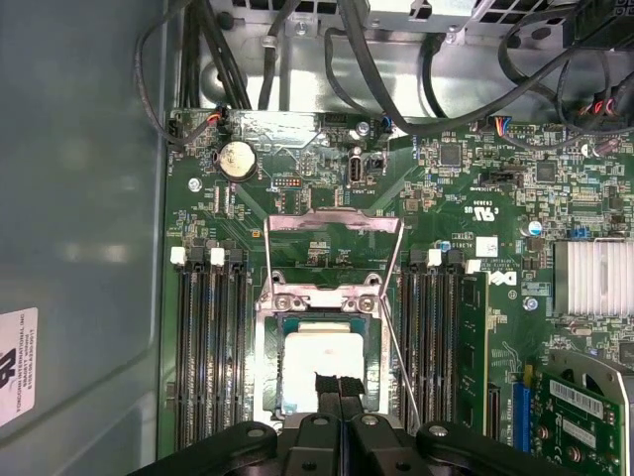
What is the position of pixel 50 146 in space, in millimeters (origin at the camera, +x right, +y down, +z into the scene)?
(-83, -30, 121)

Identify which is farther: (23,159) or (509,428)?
(509,428)

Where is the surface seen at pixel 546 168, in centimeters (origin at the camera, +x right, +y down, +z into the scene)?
(13.8, -4.5, 23.2)

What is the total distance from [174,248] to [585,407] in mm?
209

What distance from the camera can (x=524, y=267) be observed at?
0.749 ft

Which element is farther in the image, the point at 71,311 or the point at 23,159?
the point at 71,311

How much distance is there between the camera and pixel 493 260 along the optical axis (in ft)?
0.752

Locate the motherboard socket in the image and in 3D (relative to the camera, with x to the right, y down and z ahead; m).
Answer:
(270,343), at (-0.025, 0.056, 0.220)

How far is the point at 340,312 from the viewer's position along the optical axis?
0.219 meters

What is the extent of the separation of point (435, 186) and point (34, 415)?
0.209 meters

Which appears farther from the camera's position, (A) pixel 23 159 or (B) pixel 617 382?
(B) pixel 617 382

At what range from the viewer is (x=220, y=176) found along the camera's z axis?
0.733ft

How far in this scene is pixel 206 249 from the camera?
0.221 m

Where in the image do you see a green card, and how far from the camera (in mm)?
(579, 416), 179 mm

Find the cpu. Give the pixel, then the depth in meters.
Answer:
[319,359], 0.211 meters

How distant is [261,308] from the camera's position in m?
0.220

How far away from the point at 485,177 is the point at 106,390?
22.3cm

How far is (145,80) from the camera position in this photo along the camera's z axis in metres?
0.195

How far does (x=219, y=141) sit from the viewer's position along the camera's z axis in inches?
8.83

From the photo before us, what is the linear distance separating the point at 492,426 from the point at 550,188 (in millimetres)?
143
